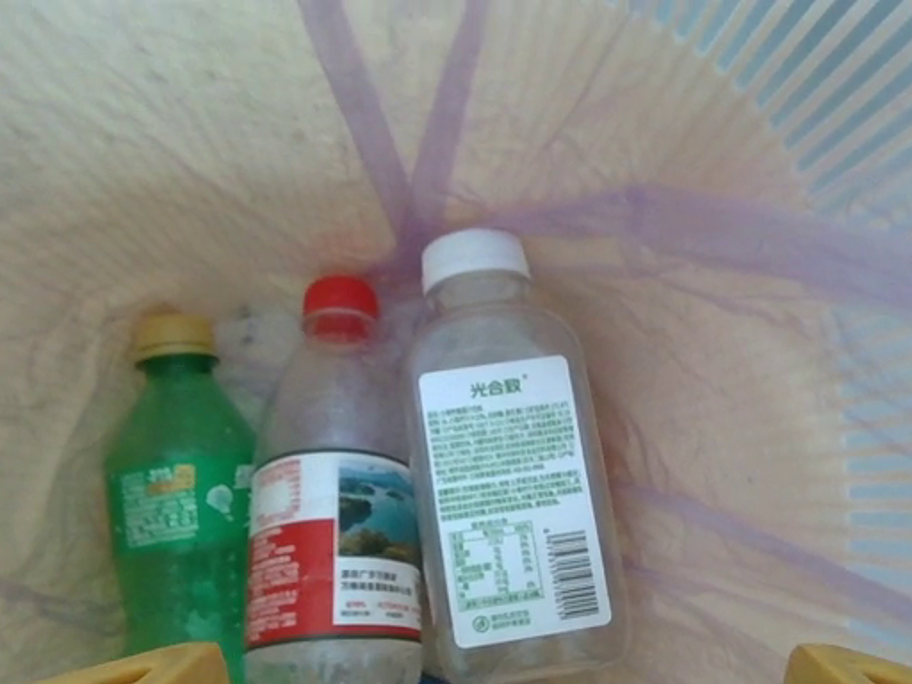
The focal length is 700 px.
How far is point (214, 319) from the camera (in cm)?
31.8
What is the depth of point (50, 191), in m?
0.204
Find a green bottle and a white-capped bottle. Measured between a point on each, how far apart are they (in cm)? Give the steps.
Green bottle: at (180, 453), depth ≈ 26.1 cm
White-capped bottle: at (513, 499), depth ≈ 23.8 cm
Gap across the image ≈ 12.5 cm
Depth gap = 26.1 - 23.8 = 2.3 cm
Distance = √(gap across the image² + depth gap²) = √(12.5² + 2.3²) = 12.7 cm
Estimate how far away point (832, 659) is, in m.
0.084
